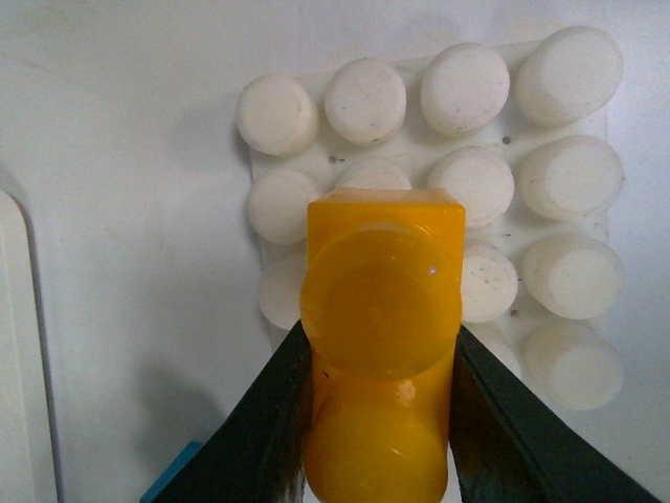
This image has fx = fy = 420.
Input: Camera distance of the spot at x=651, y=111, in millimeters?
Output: It's about 143 millimeters away.
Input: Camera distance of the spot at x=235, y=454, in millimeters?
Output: It's about 61 millimeters away.
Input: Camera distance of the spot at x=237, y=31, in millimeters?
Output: It's about 165 millimeters away.
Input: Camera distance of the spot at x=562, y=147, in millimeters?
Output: It's about 129 millimeters away.
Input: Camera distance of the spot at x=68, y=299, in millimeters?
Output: It's about 199 millimeters away.
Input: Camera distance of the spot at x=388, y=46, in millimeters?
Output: It's about 156 millimeters away.
